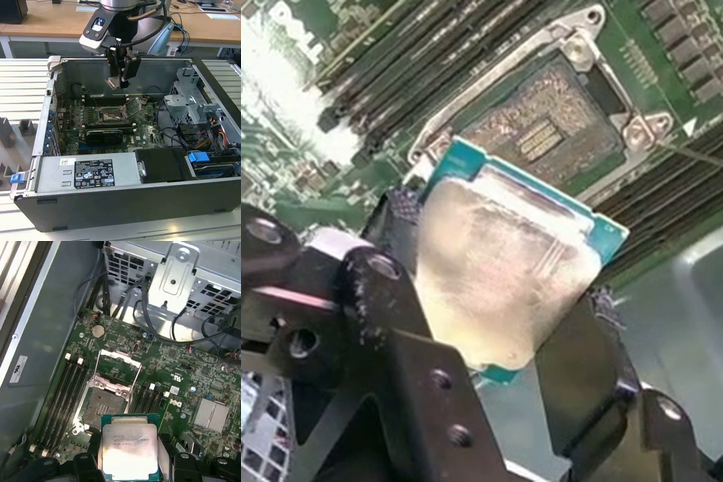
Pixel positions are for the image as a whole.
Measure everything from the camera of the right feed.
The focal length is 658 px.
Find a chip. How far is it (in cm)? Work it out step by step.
Pixel: (504, 276)
Endpoints: (418, 220), (568, 310)
Span in the image = √((568 − 418)² + (310 − 220)²) = 175 px
Real span ≈ 4.1 cm
Depth = focal length × real span / span in the image = 658 × 4.1 / 175 = 15.4 cm
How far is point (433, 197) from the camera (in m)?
0.136
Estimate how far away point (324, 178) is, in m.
0.305
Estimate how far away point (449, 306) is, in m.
0.151
